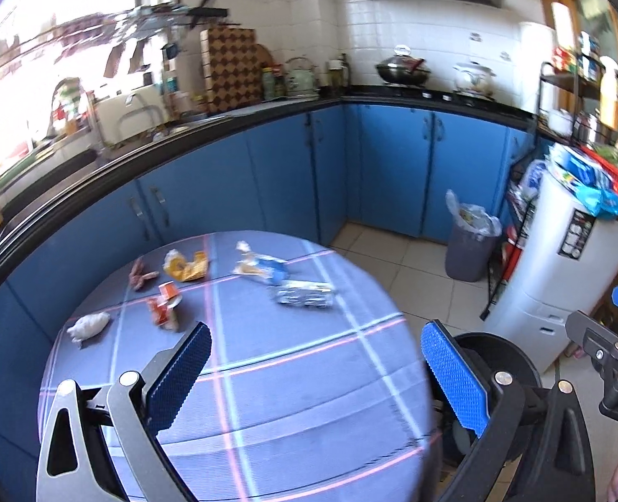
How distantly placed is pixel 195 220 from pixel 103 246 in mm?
263

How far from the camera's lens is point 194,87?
966 mm

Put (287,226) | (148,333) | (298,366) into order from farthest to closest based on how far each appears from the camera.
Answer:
(287,226) → (148,333) → (298,366)

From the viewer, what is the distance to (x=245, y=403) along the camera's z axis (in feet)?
0.745

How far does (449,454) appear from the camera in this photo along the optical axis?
33.9cm

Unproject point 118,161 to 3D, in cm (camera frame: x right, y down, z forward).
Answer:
(-43.4, -20.6, 44.4)

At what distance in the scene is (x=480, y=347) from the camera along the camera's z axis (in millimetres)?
331

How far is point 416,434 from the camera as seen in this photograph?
0.596 feet

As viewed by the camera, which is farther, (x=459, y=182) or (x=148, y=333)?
(x=459, y=182)

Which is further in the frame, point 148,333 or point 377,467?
point 148,333

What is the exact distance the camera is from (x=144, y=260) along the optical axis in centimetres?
44.2

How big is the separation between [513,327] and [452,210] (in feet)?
1.922

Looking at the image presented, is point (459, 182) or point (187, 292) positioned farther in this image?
point (459, 182)

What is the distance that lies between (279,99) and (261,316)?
1403 mm

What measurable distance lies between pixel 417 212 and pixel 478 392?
138.5cm

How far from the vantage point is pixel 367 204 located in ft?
4.780

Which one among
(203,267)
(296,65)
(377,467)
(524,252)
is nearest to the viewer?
(377,467)

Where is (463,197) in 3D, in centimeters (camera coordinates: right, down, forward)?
(78.0, -27.5, 112.5)

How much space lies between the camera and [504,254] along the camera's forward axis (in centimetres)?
93.6

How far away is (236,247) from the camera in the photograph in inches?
17.71

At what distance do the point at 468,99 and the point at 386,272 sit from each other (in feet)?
3.523

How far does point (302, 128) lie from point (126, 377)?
1032mm

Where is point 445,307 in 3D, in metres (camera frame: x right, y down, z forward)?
(0.606, 0.249, 1.020)
